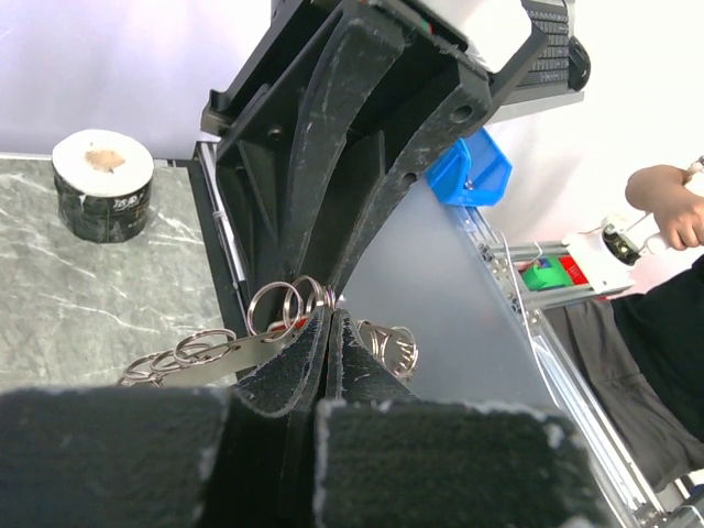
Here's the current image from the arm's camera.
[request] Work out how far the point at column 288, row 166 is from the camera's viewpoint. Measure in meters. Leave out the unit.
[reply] 0.168
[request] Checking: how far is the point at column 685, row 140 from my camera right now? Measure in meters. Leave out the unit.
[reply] 1.369
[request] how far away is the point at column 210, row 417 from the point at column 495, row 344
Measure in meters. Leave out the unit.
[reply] 0.764
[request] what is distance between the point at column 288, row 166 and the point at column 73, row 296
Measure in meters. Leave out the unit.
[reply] 0.445
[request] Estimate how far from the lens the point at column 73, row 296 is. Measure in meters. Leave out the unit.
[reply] 0.492
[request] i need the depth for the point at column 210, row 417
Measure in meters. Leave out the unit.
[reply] 0.034
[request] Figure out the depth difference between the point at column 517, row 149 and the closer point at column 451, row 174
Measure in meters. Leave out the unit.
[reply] 0.359
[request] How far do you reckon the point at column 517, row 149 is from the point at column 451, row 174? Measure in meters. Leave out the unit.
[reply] 0.476
